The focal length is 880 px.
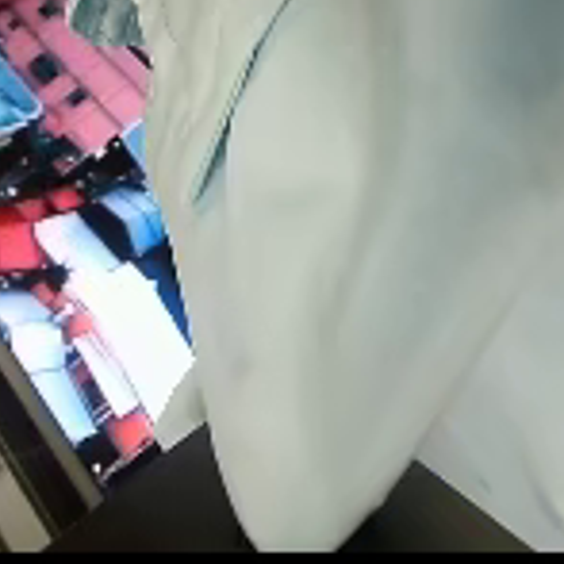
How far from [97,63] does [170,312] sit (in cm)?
20.3

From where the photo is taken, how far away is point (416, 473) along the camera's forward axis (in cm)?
12.5

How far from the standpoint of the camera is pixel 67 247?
0.617 metres

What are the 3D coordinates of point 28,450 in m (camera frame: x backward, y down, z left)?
(-0.582, 0.114, 0.170)

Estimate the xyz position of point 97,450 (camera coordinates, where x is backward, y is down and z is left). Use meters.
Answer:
(-0.577, 0.112, 0.122)

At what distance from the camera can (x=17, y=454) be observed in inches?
22.93

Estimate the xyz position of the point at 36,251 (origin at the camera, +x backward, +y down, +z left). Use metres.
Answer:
(-0.619, -0.022, 0.176)

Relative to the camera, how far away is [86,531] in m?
0.105

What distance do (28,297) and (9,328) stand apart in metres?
0.025

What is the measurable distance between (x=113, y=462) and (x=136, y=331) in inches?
3.48

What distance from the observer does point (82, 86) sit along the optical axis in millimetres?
647

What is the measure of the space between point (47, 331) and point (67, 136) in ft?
0.481

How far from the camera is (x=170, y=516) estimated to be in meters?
0.108

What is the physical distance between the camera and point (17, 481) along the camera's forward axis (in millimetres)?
576

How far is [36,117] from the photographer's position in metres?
0.645

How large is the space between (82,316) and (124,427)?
0.084 meters

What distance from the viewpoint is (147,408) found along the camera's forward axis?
0.579 m

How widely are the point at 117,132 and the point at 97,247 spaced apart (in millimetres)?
88
